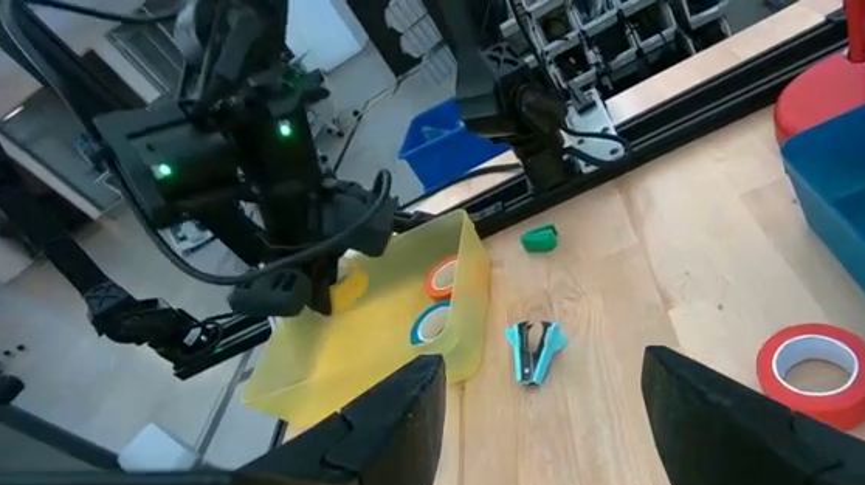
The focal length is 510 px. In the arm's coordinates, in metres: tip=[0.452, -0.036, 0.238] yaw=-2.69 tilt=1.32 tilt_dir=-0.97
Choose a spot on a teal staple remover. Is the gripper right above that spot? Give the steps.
Teal staple remover: at (530, 349)
Where the gripper would land: below the picture
Gap right in the picture ≈ -0.099 m
Gap up in the picture ≈ 0.241 m
Picture right, in the arm's axes = (cos(yaw), sin(yaw)) = (cos(-2.69), sin(-2.69)) = (-0.900, -0.436)
Picture up, in the arm's axes = (-sin(yaw), cos(yaw)) = (0.436, -0.900)
Move = gap right × picture right + gap up × picture up = -0.099 × (-0.900, -0.436) + 0.241 × (0.436, -0.900) = (0.194, -0.174) m
Target = tip + move = (0.452, -0.036) + (0.194, -0.174) = (0.646, -0.210) m
Distance to move = √(0.194² + (-0.174)²) = 0.261 m
Lined up (within 0.02 m)? 0.261 ≥ 0.02, so no
